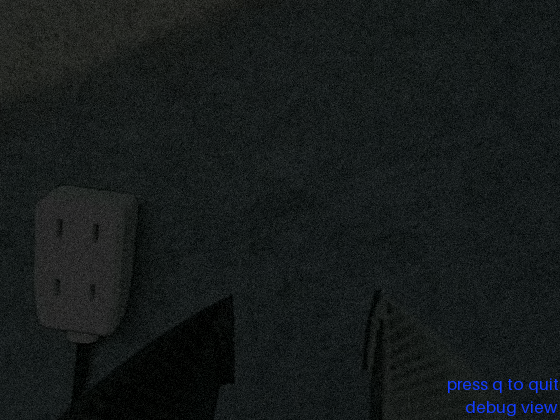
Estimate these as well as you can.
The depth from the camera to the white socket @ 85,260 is 18.0 cm.
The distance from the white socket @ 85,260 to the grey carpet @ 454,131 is 13.5 cm.
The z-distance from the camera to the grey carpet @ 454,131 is 19.5 cm.
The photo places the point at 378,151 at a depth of 19.6 cm.
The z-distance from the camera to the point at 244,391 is 21.4 cm.
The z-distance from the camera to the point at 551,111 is 19.4 cm.
